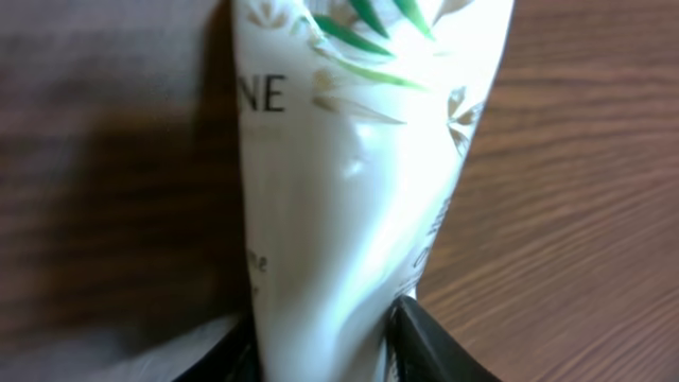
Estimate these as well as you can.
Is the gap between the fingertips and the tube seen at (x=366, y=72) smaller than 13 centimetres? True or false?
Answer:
True.
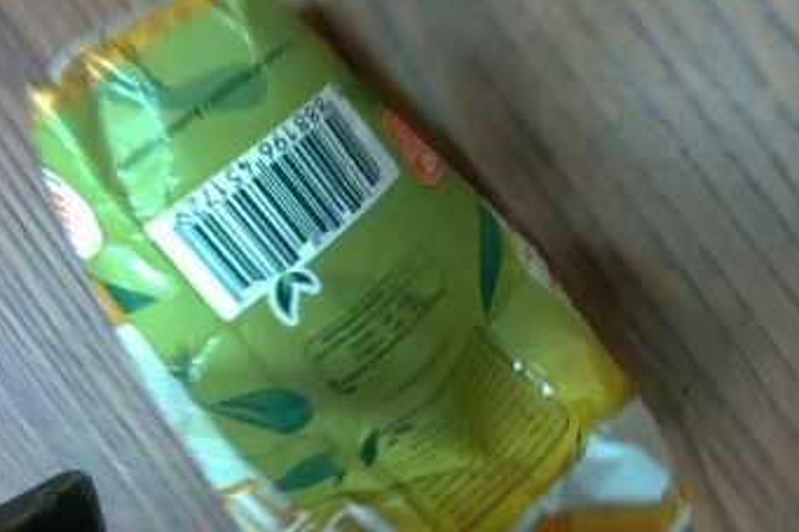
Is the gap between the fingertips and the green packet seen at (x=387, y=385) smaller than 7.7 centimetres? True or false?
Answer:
True.
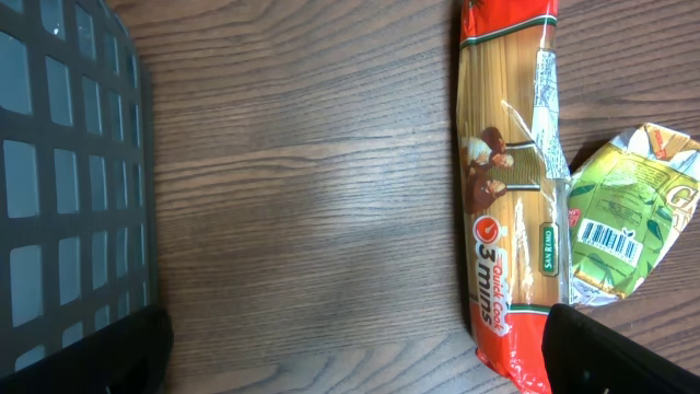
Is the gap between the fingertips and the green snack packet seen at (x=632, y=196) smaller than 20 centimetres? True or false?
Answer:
False.
